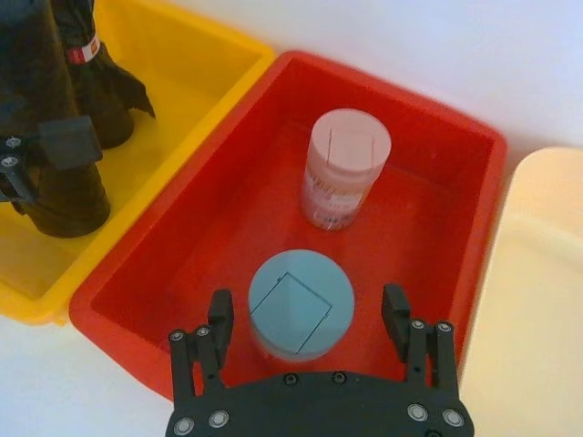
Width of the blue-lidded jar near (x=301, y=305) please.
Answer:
About 4.9cm
